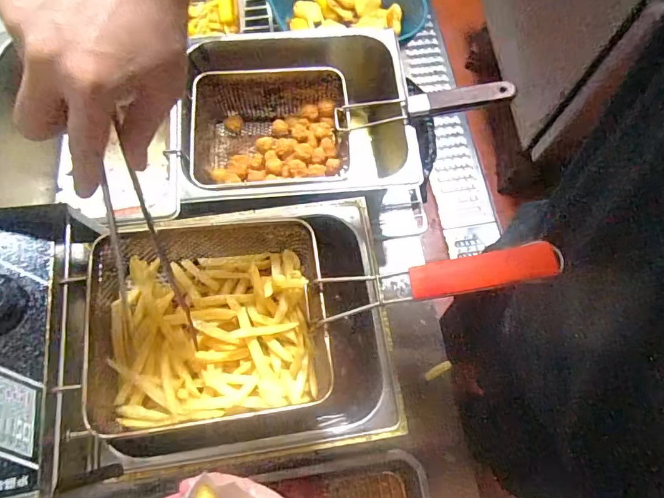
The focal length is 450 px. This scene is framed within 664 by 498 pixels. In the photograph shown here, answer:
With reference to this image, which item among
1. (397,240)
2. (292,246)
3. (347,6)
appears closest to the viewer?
(292,246)

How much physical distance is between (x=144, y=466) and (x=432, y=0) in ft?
7.461

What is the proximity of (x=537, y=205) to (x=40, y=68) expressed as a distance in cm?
60.7

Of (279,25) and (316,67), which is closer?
(316,67)

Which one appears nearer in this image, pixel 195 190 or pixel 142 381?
pixel 142 381

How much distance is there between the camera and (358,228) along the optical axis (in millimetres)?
568

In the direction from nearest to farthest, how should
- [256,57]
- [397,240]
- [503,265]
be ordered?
1. [503,265]
2. [256,57]
3. [397,240]

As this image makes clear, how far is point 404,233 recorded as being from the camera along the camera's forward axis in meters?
0.723

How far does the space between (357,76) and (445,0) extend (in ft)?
5.933

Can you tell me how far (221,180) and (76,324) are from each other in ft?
0.966

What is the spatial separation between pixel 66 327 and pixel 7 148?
0.338m

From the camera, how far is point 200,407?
1.485ft

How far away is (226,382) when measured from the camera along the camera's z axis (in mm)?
475

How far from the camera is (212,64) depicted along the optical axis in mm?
646

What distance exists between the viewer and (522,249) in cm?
40.7

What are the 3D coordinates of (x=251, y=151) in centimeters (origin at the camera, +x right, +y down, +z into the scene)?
(-12.6, -15.2, 70.2)

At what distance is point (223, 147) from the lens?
728 mm

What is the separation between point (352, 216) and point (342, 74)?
234 millimetres

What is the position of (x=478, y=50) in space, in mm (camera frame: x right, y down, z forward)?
(563, -762, 1726)

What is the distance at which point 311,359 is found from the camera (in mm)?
494

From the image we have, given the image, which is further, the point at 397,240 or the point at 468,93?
the point at 397,240

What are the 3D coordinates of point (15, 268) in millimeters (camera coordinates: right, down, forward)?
(-299, 18, 425)

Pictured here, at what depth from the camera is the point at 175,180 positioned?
57.4 cm
